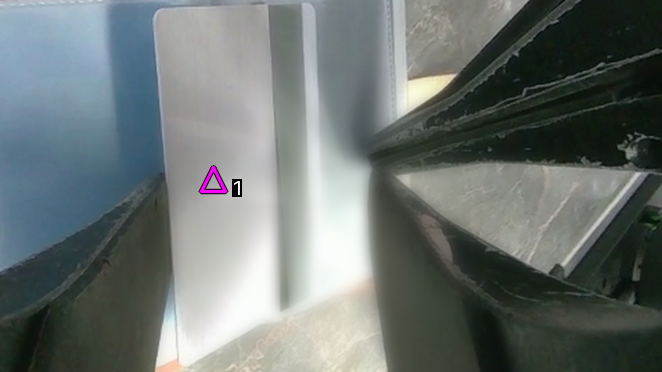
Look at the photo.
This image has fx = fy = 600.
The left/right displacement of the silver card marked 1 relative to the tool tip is 1.4 centimetres to the left.
